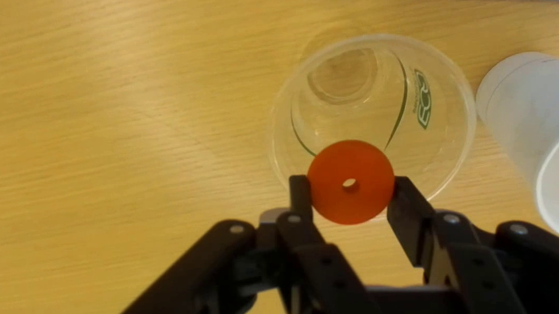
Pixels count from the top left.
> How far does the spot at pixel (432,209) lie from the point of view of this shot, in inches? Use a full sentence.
Looking through the camera, the spot at pixel (432,209) is about 5.3 in away.
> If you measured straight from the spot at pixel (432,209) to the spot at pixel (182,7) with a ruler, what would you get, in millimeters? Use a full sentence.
The 3D distance between the spot at pixel (432,209) and the spot at pixel (182,7) comes to 202 mm.
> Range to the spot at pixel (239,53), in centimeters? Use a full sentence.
From the viewpoint of this photo, the spot at pixel (239,53) is 26.5 cm away.
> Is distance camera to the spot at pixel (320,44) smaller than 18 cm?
no
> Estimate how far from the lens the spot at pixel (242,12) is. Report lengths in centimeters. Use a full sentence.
The estimated depth of the spot at pixel (242,12) from the camera is 25.1 cm.
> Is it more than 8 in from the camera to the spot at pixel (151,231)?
yes
